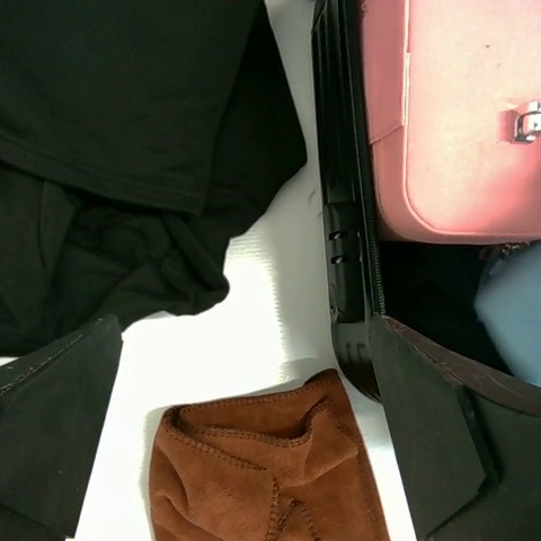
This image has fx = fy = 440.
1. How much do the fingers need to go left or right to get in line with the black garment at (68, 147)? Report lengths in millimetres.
That's 124 millimetres left.
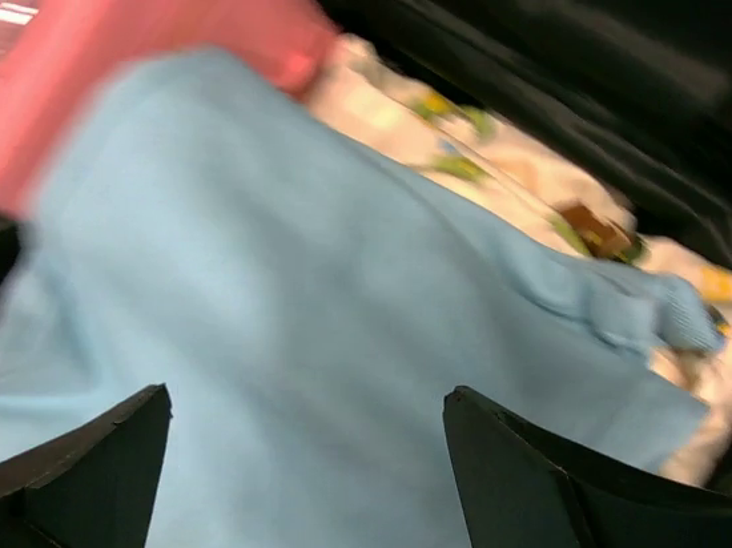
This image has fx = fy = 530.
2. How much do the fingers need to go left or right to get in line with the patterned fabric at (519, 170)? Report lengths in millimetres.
That's 102 millimetres right.
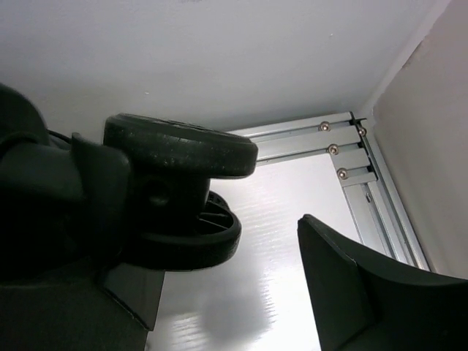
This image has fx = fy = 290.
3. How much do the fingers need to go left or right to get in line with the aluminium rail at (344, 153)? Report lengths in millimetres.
That's 125 millimetres right.
